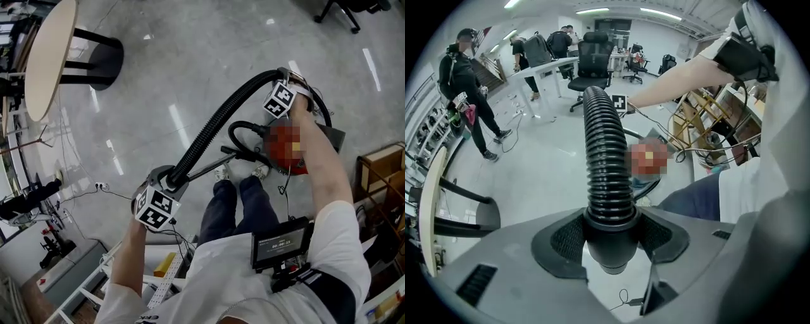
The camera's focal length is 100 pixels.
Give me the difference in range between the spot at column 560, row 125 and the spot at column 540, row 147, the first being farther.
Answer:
0.21 meters
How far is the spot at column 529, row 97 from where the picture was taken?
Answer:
1.62 meters
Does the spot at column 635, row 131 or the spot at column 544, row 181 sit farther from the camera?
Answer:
the spot at column 635, row 131
